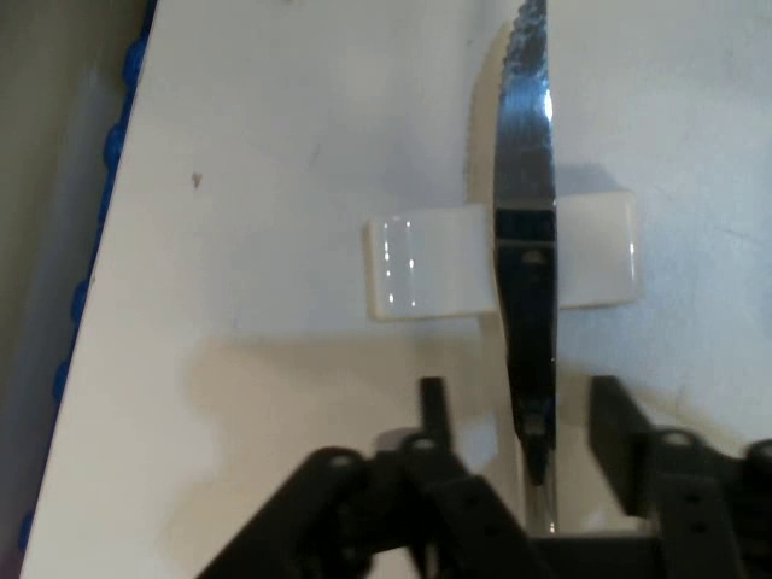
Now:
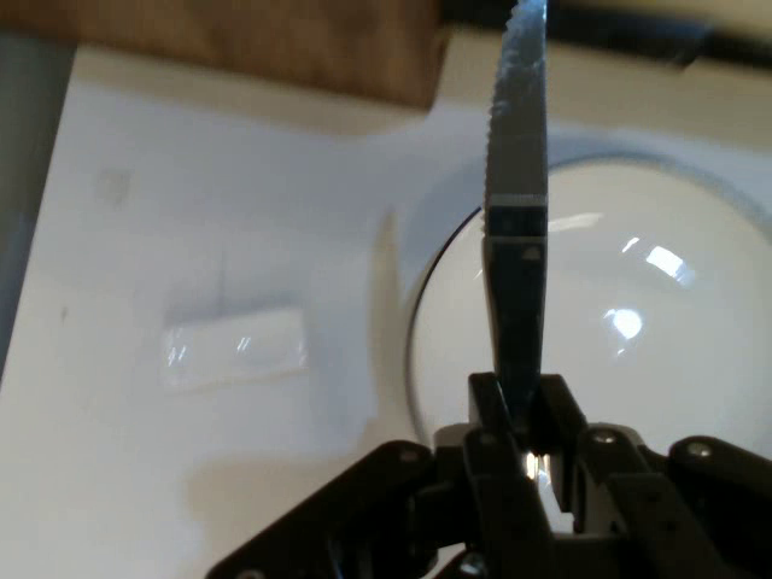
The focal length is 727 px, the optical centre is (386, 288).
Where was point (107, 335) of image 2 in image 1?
[269, 221]
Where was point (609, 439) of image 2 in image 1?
on the gripper
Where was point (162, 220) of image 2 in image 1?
[366, 28]
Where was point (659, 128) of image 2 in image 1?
out of view
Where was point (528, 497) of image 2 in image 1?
on the gripper
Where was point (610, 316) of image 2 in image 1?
out of view
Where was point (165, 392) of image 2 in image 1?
[363, 322]
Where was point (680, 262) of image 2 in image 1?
out of view
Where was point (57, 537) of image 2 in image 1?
[179, 539]
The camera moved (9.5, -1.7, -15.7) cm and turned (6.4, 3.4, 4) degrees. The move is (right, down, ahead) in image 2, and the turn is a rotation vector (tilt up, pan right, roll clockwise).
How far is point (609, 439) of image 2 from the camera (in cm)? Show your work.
Same point in image 1: it moves with the camera, so can't triangulate
Depth: about 13.7 cm
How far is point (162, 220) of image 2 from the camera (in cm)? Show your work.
Same point in image 1: (366, 28)
Lens distortion: small
Corrected for the turn = (366, 28) rotated by (-6.4, -3.4, -4) degrees = (309, 119)
Disparity in x = 309 - 162 = 147 px
Pixels from centre = 309 - 386 = -77 px
Depth = (focal length * move right - pixels from centre * move ahead) / disparity = (727 * 9.5 - (-77) * (-15.7)) / 147 = (6906.5 - 1208.9) / 147 = 5697.6 / 147 = 38.8 cm
